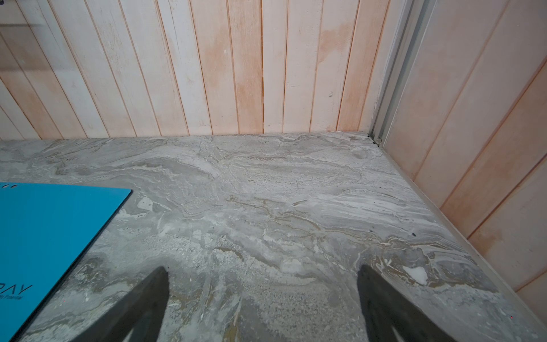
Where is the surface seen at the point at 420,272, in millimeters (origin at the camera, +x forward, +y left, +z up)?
(203, -170, -104)

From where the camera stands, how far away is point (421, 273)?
0.665ft

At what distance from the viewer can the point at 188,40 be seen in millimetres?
407

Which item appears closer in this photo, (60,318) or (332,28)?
(60,318)

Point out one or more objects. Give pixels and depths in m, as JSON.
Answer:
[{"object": "folder", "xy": [44, 231], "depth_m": 0.258}]

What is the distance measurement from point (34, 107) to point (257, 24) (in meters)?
0.60

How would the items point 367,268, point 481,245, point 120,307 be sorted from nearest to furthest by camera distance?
point 120,307
point 367,268
point 481,245

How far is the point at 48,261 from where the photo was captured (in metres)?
0.22

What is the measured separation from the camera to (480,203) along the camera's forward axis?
269 mm

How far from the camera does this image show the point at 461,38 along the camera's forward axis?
0.29 meters

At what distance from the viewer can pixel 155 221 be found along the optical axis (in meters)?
0.27

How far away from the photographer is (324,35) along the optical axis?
393 millimetres

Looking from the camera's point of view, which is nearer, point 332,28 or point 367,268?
point 367,268

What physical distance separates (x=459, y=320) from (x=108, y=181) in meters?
0.50

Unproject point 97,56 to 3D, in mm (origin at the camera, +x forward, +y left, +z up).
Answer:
(428, 364, 234)

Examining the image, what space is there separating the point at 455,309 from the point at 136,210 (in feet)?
1.27

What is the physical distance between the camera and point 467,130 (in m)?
0.28

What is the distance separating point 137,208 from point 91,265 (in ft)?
0.28
